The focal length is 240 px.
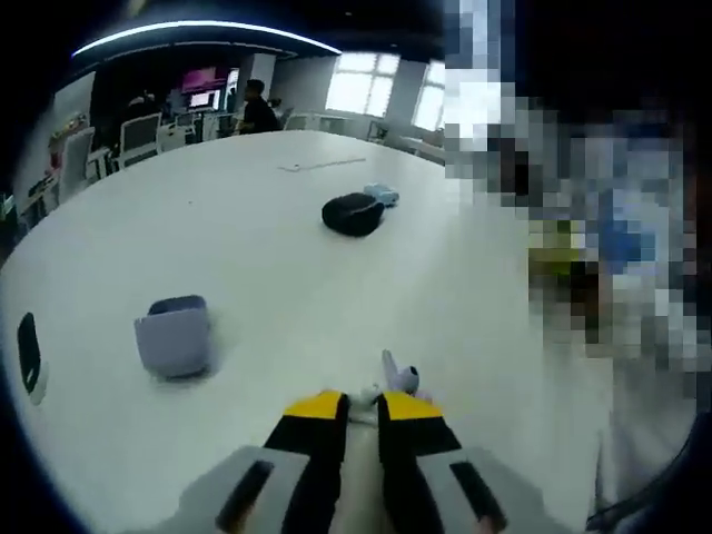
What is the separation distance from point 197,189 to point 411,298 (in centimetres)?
36.4

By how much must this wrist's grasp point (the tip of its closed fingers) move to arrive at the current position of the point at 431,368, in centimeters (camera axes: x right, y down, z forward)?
(5.1, 0.9, 2.5)

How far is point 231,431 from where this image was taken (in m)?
0.092

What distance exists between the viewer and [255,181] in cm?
34.2

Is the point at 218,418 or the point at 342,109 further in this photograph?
the point at 342,109

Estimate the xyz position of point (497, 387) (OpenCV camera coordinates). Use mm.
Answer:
(104, 80, 143)

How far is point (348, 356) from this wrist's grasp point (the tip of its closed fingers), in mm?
22

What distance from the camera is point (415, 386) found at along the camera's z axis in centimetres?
12.7

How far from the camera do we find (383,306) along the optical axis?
0.186 meters

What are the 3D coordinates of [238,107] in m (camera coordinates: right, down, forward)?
(-2.607, -3.722, 3.448)

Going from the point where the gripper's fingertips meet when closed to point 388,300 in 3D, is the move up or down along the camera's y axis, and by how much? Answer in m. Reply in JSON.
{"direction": "up", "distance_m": 0.035}

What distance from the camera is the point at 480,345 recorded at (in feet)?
0.568

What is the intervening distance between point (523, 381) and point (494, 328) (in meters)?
0.059

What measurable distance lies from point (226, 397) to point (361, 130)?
5169mm

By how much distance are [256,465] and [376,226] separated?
0.894 ft

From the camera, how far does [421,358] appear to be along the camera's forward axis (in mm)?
155

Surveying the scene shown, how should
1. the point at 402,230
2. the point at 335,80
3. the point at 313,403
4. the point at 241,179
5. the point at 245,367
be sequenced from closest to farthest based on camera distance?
the point at 313,403 → the point at 245,367 → the point at 402,230 → the point at 241,179 → the point at 335,80

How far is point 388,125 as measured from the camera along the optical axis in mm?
3914

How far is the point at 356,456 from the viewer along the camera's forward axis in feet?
0.321

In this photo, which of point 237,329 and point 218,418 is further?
point 237,329

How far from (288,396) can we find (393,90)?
5156 millimetres

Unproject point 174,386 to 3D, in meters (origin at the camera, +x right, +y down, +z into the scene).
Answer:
(-0.112, 0.062, 0.096)

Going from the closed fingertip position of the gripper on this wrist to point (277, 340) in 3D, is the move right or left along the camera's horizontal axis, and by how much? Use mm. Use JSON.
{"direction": "left", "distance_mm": 52}

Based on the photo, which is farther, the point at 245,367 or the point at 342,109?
the point at 342,109

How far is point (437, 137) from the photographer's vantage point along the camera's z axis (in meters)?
2.241

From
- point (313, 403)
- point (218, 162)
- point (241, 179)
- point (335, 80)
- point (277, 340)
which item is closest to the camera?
point (313, 403)

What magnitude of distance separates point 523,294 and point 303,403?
28.5 cm
